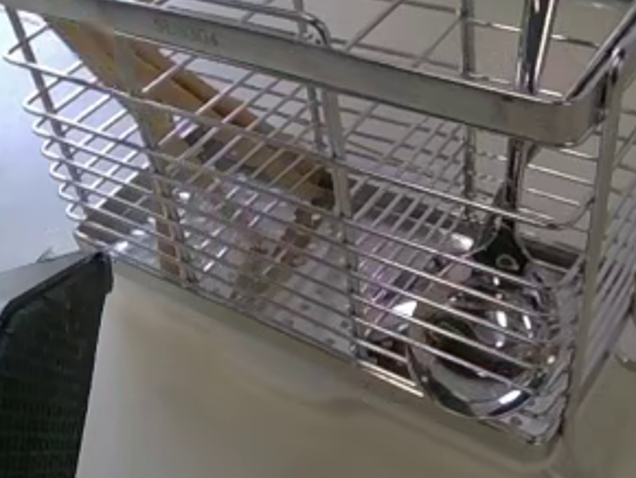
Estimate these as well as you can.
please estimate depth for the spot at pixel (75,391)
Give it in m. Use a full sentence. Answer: The distance between the lens and the spot at pixel (75,391) is 0.088 m.
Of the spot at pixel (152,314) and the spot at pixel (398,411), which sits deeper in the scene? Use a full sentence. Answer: Comparing how far the spot at pixel (152,314) and the spot at pixel (398,411) are from the camera, the farther is the spot at pixel (152,314).
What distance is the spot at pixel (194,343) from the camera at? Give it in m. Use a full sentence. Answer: Looking through the camera, the spot at pixel (194,343) is about 0.319 m away.
